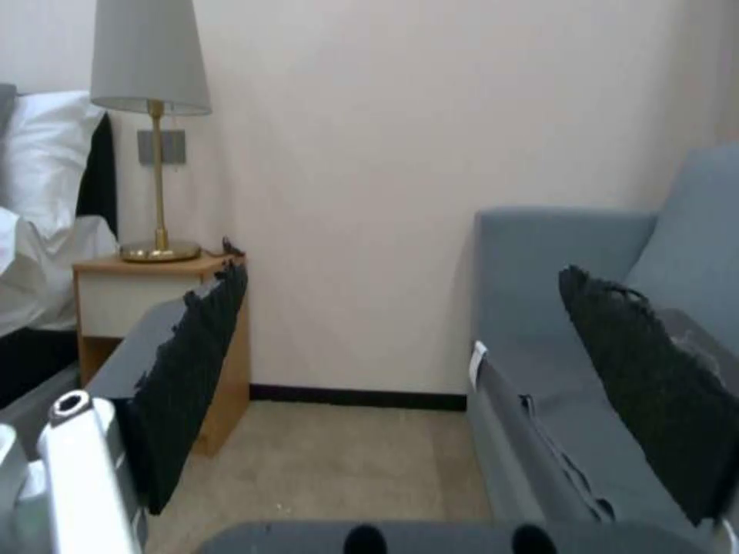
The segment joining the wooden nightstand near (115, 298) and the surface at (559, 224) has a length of 1330 mm.
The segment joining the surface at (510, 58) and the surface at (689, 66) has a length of 567 mm.
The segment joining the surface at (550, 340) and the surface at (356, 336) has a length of 654 mm.
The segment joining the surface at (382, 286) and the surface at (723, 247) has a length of 918 mm.
